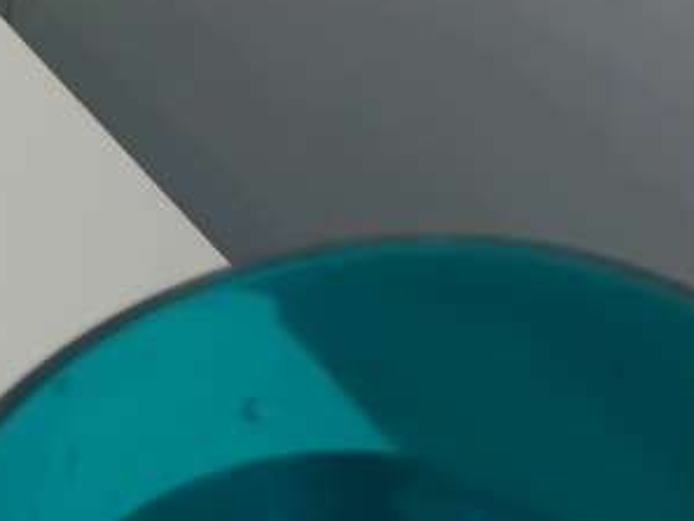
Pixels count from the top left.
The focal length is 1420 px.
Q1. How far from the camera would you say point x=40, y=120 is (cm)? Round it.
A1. Roughly 43 cm

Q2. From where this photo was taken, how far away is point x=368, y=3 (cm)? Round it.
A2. Roughly 47 cm

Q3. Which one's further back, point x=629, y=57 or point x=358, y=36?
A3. Point x=358, y=36

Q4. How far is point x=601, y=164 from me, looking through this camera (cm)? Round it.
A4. Roughly 42 cm

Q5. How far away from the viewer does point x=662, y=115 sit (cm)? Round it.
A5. Roughly 40 cm

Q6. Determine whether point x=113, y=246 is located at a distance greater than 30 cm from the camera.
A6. Yes

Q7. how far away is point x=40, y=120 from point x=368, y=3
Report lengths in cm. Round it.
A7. Roughly 11 cm

